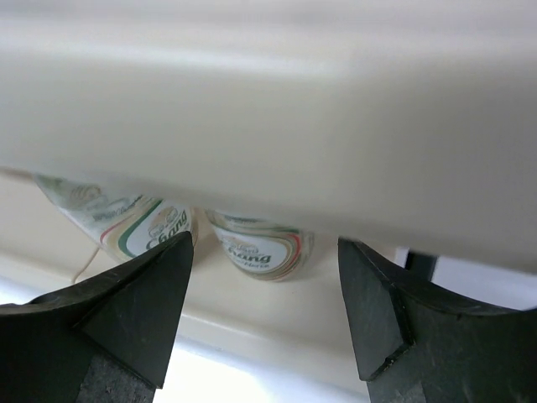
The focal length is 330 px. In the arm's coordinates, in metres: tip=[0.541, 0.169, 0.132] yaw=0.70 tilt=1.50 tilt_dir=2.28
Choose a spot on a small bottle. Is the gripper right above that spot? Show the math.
Small bottle: pixel (267, 249)
Where the gripper would land: (282, 304)
Error right in the picture ≈ -0.003 m
Error up in the picture ≈ 0.013 m
Picture right, in the arm's axes = (cos(yaw), sin(yaw)) = (cos(0.70), sin(0.70)) = (0.765, 0.644)
Picture up, in the arm's axes = (-sin(yaw), cos(yaw)) = (-0.644, 0.765)
Move = error right × picture right + error up × picture up = -0.003 × (0.765, 0.644) + 0.013 × (-0.644, 0.765) = (-0.011, 0.008) m
Goal = tip + move = (0.541, 0.169) + (-0.011, 0.008) = (0.530, 0.177) m
Length of the move = √((-0.011)² + 0.008²) = 0.014 m
Lined up (within 0.02 m)? 0.014 < 0.02, so yes
